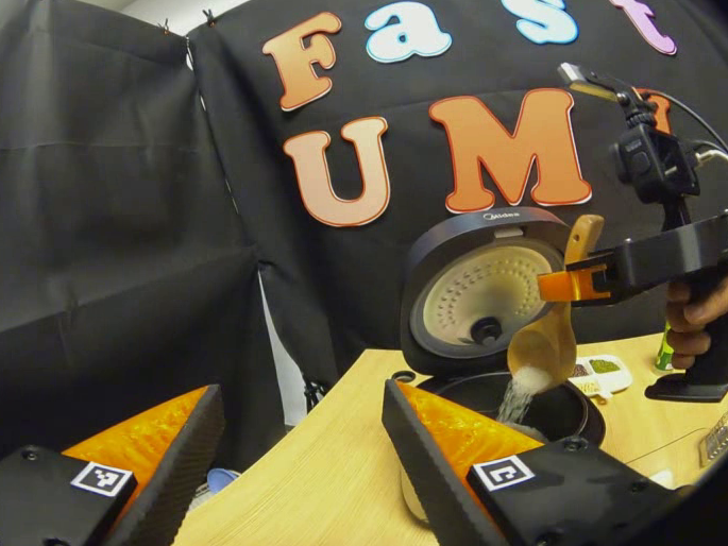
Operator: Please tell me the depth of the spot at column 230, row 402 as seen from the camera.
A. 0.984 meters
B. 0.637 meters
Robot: A. 0.984 meters
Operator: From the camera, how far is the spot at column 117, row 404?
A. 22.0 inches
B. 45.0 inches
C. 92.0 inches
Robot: A. 22.0 inches
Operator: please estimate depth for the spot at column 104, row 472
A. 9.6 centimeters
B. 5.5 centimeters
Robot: B. 5.5 centimeters
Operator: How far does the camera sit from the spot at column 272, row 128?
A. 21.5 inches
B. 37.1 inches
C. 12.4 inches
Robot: B. 37.1 inches
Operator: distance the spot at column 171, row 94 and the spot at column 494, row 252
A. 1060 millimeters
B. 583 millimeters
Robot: A. 1060 millimeters
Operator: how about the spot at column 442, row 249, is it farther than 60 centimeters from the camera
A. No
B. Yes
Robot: A. No
